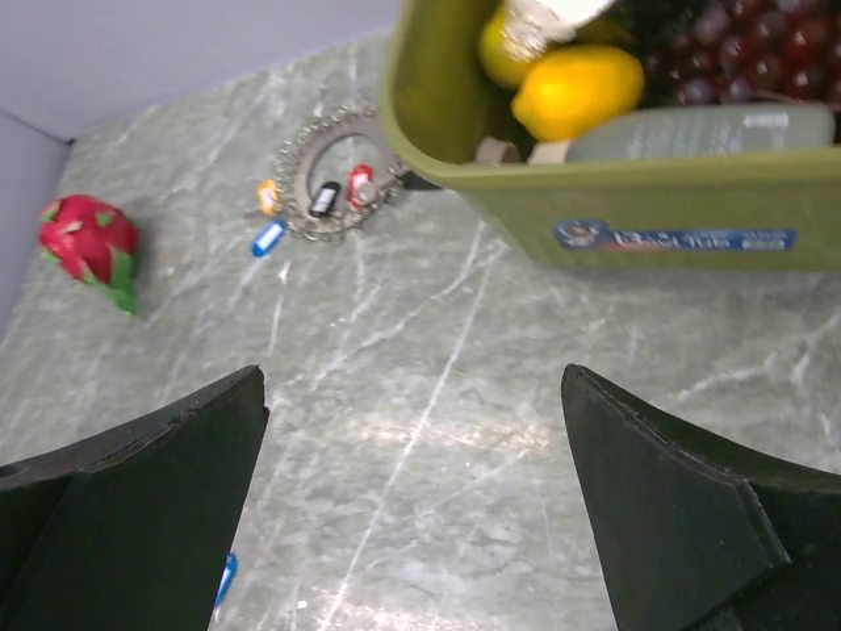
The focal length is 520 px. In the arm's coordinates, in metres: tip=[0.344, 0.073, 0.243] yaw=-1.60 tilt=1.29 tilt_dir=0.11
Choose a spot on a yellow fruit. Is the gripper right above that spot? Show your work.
Yellow fruit: at (578, 86)
Where the gripper would land: (580, 459)
Gap right in the image ≈ 0.042 m
Gap up in the image ≈ 0.221 m
Image right, in the arm's axes = (cos(yaw), sin(yaw)) = (cos(-1.60), sin(-1.60)) = (-0.029, -1.000)
Image up, in the arm's axes = (-sin(yaw), cos(yaw)) = (1.000, -0.029)
Move = gap right × image right + gap up × image up = 0.042 × (-0.029, -1.000) + 0.221 × (1.000, -0.029) = (0.220, -0.048) m
Goal = tip + move = (0.344, 0.073) + (0.220, -0.048) = (0.564, 0.025) m
Distance to move = √(0.220² + (-0.048)²) = 0.225 m
Lined up (within 0.02 m)? 0.225 ≥ 0.02, so no
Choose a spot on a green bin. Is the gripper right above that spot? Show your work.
Green bin: at (447, 105)
Where the gripper would land: (580, 459)
Gap right in the image ≈ -0.038 m
Gap up in the image ≈ 0.215 m
Image right, in the arm's axes = (cos(yaw), sin(yaw)) = (cos(-1.60), sin(-1.60)) = (-0.029, -1.000)
Image up, in the arm's axes = (-sin(yaw), cos(yaw)) = (1.000, -0.029)
Move = gap right × image right + gap up × image up = -0.038 × (-0.029, -1.000) + 0.215 × (1.000, -0.029) = (0.216, 0.032) m
Goal = tip + move = (0.344, 0.073) + (0.216, 0.032) = (0.560, 0.105) m
Distance to move = √(0.216² + 0.032²) = 0.218 m
Lined up (within 0.02 m)? 0.218 ≥ 0.02, so no
